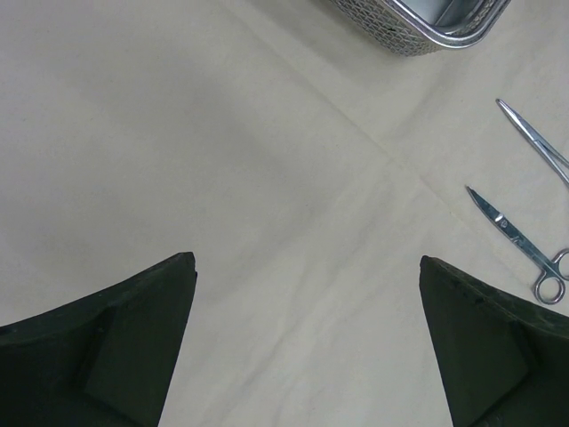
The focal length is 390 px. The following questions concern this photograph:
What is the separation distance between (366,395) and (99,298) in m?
0.272

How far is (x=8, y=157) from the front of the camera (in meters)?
0.260

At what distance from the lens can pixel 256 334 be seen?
0.294 m

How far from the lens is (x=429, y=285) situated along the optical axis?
13.2cm

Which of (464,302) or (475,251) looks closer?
(464,302)

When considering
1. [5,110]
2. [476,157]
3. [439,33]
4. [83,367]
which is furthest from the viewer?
[476,157]

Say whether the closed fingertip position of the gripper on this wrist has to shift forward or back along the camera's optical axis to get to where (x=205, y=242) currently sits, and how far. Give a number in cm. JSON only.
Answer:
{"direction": "forward", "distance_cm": 13.0}

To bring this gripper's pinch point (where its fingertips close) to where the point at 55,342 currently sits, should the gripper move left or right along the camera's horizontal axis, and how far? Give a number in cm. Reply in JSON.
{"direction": "left", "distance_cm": 5.0}

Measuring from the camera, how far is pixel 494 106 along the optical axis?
0.911ft

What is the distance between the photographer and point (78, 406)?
78 millimetres

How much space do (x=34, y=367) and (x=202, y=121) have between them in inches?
8.58

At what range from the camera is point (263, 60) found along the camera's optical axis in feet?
0.855

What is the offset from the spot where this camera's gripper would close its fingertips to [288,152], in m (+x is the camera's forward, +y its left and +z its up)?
(0.123, 0.005, 0.062)

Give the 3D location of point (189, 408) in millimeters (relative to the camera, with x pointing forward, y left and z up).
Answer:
(301, 73, -151)

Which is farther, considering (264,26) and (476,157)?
(476,157)

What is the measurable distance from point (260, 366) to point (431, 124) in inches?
8.86

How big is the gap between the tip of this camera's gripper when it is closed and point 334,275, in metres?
0.148

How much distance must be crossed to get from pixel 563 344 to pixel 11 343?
92 millimetres

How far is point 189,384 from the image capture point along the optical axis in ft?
0.975

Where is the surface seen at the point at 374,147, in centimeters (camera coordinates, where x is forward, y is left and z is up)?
(27.6, -6.6, 4.8)

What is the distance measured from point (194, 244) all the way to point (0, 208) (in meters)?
0.126

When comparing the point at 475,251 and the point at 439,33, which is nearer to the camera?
the point at 439,33

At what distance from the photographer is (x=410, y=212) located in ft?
0.940

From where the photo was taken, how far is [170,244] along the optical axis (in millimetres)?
277

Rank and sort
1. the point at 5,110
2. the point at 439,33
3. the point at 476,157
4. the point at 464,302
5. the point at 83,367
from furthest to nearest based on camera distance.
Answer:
the point at 476,157 > the point at 5,110 > the point at 439,33 > the point at 464,302 > the point at 83,367

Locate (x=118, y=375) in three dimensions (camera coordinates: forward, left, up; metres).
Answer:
(0.093, 0.039, -0.039)
